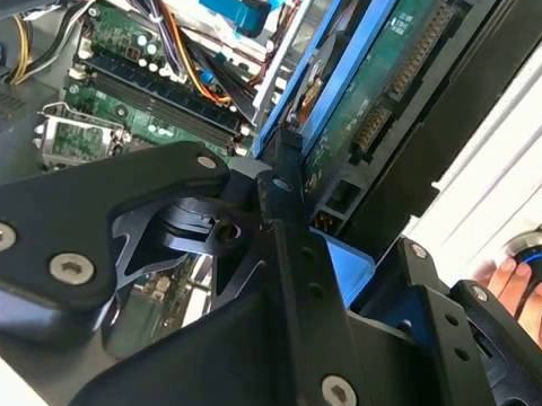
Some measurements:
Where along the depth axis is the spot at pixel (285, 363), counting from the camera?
2.7in

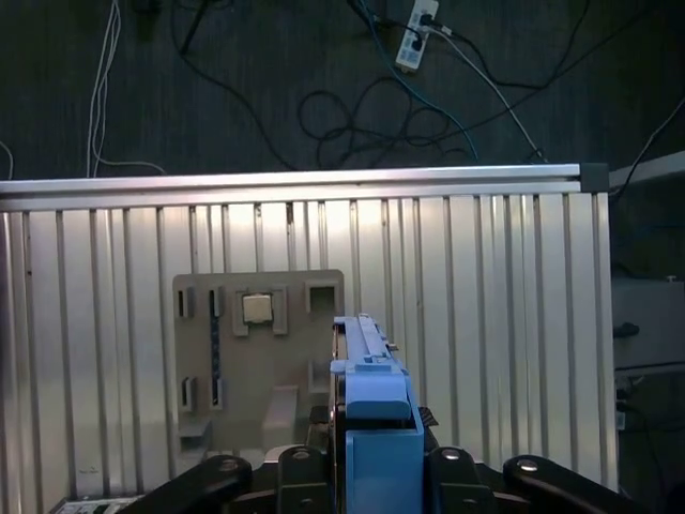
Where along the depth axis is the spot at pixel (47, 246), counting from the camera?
20.1in

